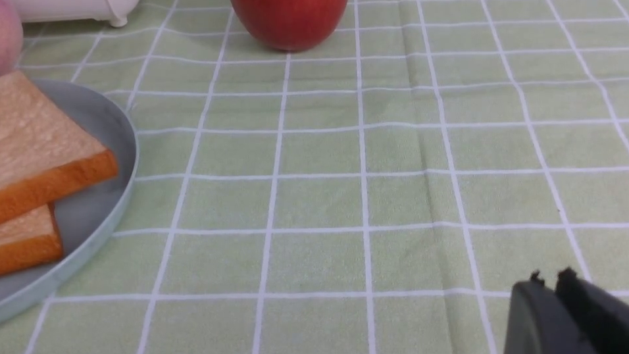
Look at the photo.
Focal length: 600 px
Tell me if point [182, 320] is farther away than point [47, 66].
no
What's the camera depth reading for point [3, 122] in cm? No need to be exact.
31
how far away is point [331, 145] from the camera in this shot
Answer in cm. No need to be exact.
34
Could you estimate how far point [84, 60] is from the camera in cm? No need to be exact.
43
